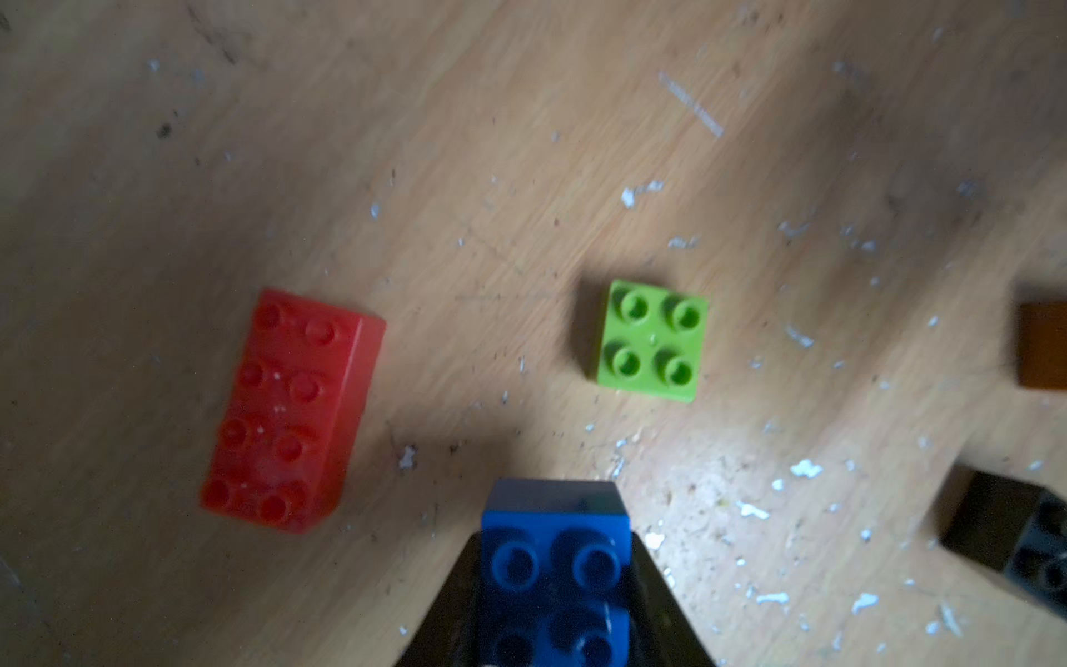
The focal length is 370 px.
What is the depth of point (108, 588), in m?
0.120
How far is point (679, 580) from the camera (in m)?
0.132
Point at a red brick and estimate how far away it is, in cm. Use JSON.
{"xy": [292, 411], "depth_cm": 10.8}
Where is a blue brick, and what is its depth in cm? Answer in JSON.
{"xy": [554, 557], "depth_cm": 7.7}
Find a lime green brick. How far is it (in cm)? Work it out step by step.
Pixel: (649, 341)
Edge pixels: (602, 333), (701, 349)
Size in pixels = √((701 − 602)² + (349 − 333)²) = 100 px
Real size ≈ 3.1 cm
Distance from the camera = focal length × real size / size in pixels = 370 × 3.1 / 100 = 11.5 cm
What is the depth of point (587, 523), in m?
0.077
